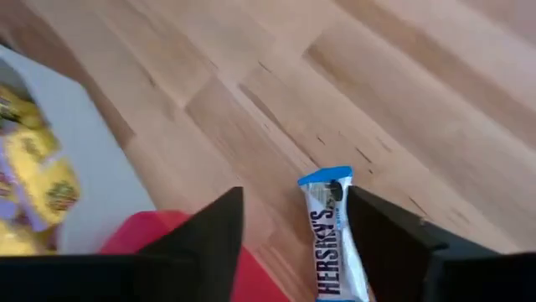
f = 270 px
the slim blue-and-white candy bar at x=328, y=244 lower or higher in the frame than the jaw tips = lower
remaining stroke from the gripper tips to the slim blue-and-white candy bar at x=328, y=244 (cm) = 3.5
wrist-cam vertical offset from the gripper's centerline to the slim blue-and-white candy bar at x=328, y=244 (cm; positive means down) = +5.3
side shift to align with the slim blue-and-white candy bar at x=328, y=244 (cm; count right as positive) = +2.2
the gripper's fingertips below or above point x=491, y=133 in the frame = below
